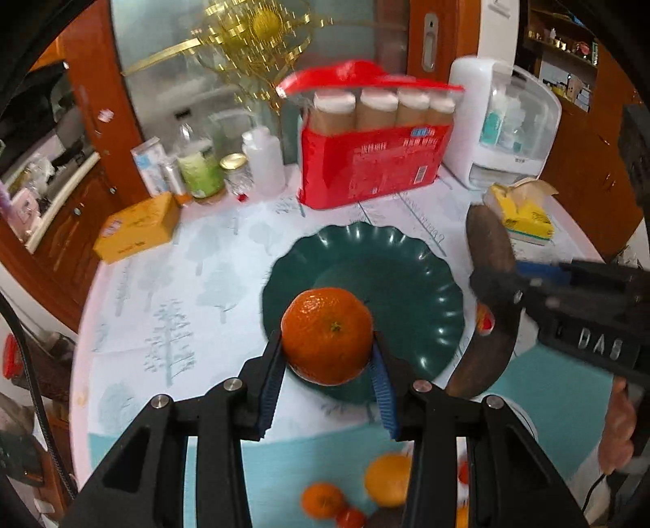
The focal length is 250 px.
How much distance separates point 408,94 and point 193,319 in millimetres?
451

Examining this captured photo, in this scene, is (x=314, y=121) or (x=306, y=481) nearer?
(x=306, y=481)

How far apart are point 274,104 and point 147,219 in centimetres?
34.2

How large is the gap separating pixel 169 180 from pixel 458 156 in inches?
23.22

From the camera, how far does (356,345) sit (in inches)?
4.05

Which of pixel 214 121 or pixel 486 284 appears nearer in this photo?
pixel 486 284

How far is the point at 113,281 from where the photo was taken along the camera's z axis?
1.133 feet

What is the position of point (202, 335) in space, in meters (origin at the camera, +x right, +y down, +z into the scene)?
(-0.154, 0.076, 0.286)

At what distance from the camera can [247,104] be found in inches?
16.83

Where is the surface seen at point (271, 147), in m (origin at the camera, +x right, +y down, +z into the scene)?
(-0.089, -0.219, 0.381)

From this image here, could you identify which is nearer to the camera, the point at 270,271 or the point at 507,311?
the point at 507,311

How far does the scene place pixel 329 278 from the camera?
325 mm

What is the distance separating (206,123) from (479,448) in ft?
1.667

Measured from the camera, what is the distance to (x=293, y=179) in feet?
1.578

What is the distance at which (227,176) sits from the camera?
0.432 m

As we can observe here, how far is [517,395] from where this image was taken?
21.4cm

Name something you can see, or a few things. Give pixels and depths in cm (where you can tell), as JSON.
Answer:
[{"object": "white dispenser", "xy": [504, 130], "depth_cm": 36.6}, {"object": "yellow box", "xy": [138, 228], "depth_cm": 35.4}, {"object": "small mandarin", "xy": [323, 500]}, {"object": "banana", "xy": [498, 342], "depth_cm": 12.6}, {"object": "orange mandarin", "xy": [327, 335], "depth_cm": 10.0}, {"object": "dark green scalloped plate", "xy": [410, 284], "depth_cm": 31.1}]

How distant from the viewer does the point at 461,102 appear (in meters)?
0.339
